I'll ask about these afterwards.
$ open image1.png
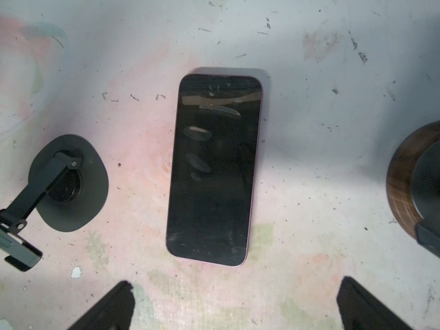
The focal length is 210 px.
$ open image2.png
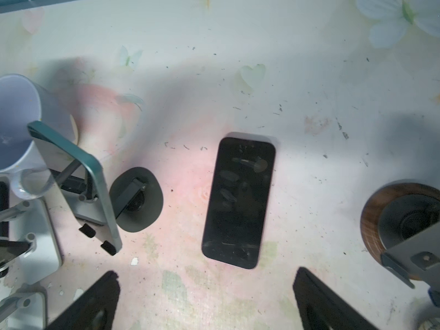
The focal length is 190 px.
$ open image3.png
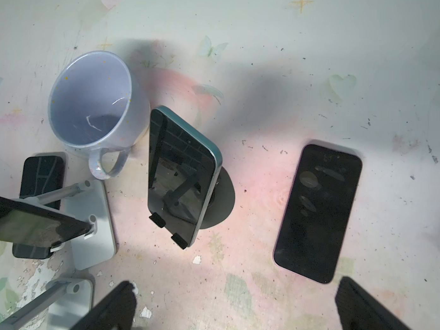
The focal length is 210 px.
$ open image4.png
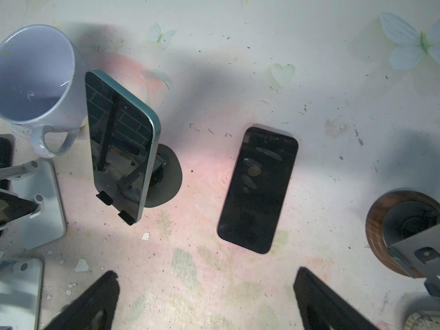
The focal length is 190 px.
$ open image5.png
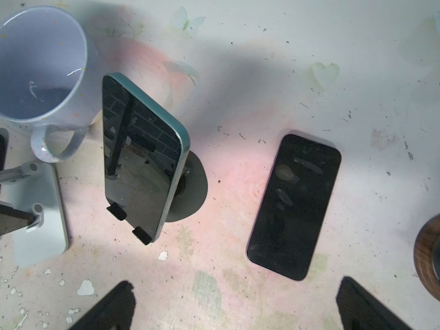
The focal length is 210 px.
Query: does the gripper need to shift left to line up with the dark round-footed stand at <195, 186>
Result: yes
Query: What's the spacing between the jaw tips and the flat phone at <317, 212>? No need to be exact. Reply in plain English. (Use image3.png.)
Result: roughly 8 in
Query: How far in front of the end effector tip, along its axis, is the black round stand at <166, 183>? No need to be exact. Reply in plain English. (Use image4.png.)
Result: That'd be 7 in.
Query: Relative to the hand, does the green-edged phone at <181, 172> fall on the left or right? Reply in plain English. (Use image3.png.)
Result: Pretty sure it's left.
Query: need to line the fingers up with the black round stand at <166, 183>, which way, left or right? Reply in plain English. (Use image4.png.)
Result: Pretty sure it's left.
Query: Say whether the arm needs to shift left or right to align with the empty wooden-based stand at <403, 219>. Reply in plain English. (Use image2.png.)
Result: Right, as far as I can tell.
